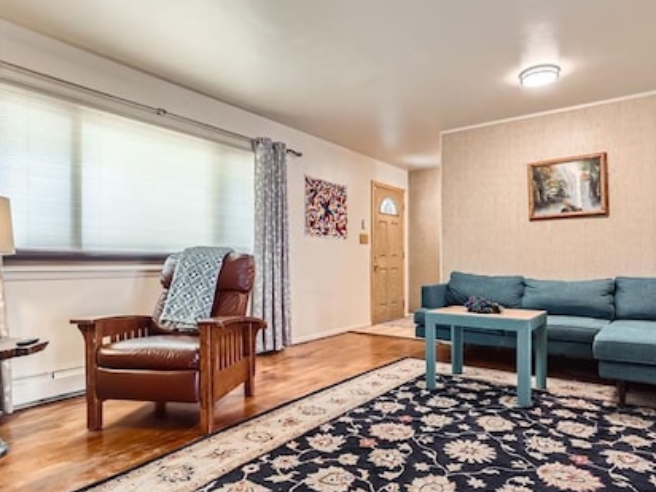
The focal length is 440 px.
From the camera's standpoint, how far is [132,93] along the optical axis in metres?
3.49

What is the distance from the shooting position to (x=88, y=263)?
10.4 feet

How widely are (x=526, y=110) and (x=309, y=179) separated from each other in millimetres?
2374

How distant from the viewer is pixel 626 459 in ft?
6.08

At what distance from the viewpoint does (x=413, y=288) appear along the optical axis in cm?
729

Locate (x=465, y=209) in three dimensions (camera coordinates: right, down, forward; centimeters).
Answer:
(153, -39, 481)

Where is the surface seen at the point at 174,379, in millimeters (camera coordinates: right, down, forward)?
(-802, 709, 2330)

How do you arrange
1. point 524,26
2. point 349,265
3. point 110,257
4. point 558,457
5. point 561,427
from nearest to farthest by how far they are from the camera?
point 558,457
point 561,427
point 524,26
point 110,257
point 349,265

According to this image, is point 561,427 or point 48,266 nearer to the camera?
point 561,427

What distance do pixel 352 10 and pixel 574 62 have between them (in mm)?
1813

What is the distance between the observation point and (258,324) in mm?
2857

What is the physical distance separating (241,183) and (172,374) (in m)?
2.41

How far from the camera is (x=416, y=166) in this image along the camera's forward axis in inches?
274

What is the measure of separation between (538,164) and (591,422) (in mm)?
2764

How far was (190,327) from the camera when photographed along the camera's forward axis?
9.36ft

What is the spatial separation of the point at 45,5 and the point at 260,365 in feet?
9.44

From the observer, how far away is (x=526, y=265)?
4377mm

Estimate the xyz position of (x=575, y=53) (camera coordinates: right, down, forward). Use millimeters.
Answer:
(1767, -1363, 3110)

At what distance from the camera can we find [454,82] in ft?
11.9

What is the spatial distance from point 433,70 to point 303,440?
111 inches

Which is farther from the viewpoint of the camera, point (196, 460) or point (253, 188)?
point (253, 188)

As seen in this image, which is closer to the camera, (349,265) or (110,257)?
(110,257)

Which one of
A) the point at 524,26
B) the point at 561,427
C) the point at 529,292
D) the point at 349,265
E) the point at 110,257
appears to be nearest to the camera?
the point at 561,427
